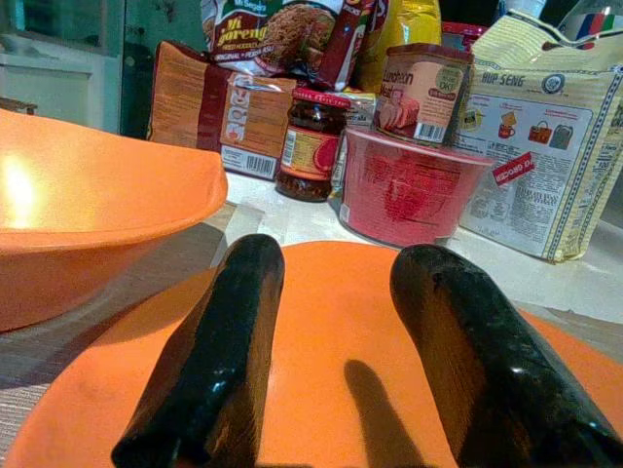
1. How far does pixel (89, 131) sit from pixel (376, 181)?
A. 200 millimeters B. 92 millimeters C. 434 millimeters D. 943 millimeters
A
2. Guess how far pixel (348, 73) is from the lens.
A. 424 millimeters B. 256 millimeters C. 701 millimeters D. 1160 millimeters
A
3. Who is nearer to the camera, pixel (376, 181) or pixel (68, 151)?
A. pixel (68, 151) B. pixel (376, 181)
A
